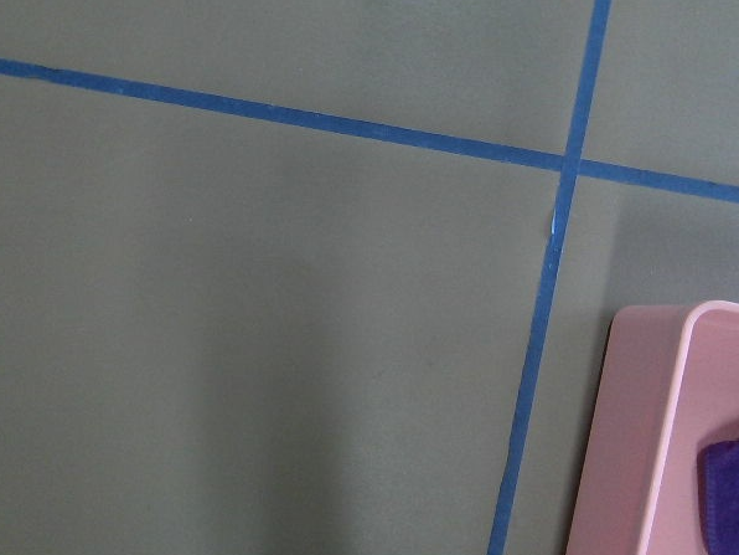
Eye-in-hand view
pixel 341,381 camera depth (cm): 36.2
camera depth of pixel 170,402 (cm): 36.5
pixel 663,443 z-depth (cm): 25.9
